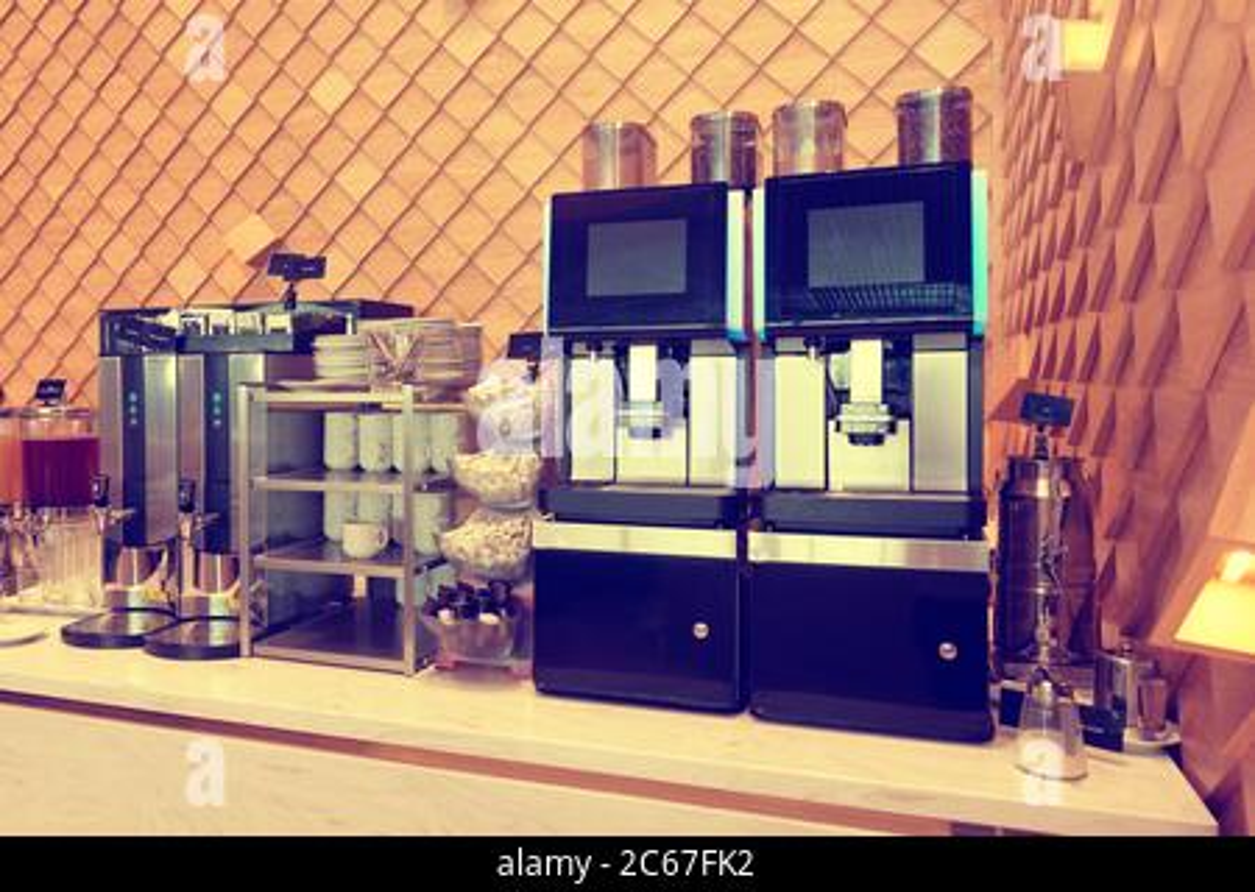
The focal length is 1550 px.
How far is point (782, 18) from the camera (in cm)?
376.8
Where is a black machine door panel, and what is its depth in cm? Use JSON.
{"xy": [640, 628], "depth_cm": 261.0}
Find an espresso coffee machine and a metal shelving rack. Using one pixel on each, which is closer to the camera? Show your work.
Espresso coffee machine: pixel (871, 452), depth ≈ 256.1 cm
Metal shelving rack: pixel (319, 556), depth ≈ 299.1 cm
Depths: 256.1 < 299.1
Answer: espresso coffee machine
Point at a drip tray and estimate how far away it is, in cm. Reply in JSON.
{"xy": [115, 628], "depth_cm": 304.3}
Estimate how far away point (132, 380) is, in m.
3.140
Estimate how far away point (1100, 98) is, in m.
2.660
